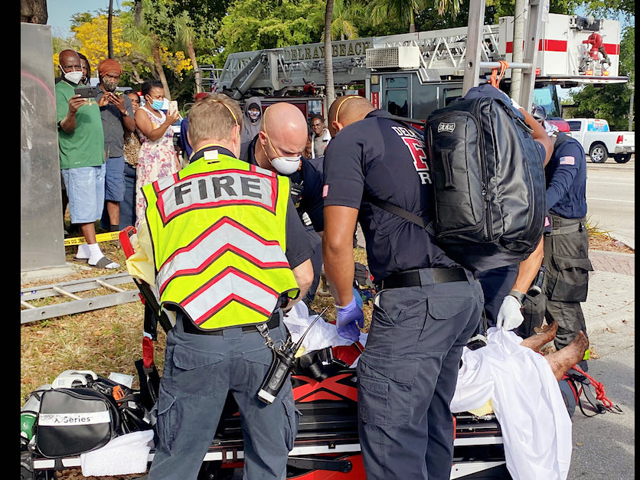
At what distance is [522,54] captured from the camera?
5203 mm

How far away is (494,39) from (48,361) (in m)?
12.0

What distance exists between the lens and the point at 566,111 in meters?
38.3

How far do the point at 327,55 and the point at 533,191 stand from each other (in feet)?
49.3

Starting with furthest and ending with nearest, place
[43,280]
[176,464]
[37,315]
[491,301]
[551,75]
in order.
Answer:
1. [551,75]
2. [43,280]
3. [37,315]
4. [491,301]
5. [176,464]

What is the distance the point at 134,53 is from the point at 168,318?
4382 cm

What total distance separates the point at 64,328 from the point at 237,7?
36.9 metres

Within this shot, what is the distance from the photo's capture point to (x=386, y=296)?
2.64 metres

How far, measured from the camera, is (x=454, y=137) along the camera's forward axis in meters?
2.47

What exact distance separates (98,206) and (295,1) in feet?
63.7

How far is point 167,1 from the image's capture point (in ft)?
58.5

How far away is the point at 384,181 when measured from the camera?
2585 millimetres

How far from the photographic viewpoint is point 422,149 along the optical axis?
2.69m

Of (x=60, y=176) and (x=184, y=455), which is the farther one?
(x=60, y=176)

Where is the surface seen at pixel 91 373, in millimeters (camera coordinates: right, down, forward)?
(-1121, 657, 3255)

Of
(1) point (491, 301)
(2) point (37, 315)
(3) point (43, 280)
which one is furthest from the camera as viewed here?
(3) point (43, 280)

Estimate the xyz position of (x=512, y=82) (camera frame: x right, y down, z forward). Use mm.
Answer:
(1628, -1333, 5562)

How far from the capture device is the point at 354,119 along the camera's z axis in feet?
10.5

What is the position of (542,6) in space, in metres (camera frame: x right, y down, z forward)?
(1.71, -1.80, 5.06)

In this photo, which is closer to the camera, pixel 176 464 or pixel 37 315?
pixel 176 464

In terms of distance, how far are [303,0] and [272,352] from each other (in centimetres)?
2980

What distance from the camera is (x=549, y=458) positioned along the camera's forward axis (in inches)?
115
